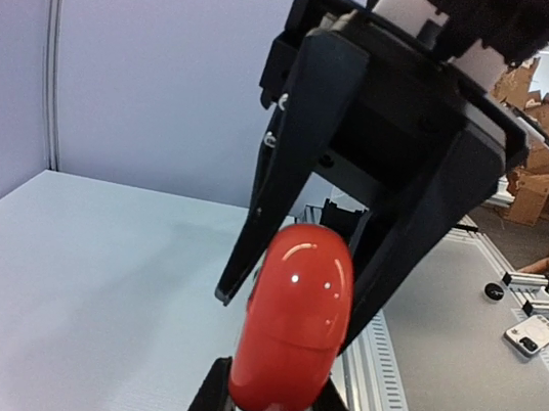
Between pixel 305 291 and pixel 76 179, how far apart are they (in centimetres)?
91.0

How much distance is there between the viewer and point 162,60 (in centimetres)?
75.6

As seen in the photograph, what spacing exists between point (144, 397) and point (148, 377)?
1.20 inches

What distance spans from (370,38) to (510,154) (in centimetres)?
6.7

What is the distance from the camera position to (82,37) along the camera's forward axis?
73.0 centimetres

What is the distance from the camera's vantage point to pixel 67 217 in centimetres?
65.5

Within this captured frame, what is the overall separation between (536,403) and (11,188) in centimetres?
119.2

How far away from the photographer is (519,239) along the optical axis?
9.320ft

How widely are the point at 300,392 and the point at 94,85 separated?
0.933 meters

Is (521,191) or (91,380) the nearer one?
(91,380)

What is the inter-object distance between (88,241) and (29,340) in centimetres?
25.8

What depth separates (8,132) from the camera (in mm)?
653

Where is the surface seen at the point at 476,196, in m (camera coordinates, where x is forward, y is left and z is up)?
(0.087, -0.057, 0.002)

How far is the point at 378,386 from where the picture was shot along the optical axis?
43.2 cm

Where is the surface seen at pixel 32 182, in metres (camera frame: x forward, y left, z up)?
(0.749, 0.626, 0.055)

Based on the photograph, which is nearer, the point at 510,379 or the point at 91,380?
the point at 91,380

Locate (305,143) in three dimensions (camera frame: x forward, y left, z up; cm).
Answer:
(8.7, -0.8, 1.6)

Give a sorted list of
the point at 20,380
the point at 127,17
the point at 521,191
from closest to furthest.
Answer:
the point at 20,380
the point at 127,17
the point at 521,191

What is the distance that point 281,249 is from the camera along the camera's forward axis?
0.071m

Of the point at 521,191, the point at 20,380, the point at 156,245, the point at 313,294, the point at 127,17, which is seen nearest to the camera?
the point at 313,294

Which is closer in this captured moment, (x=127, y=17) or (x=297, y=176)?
(x=297, y=176)

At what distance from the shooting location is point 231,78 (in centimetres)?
77.0

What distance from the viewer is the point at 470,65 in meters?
0.095
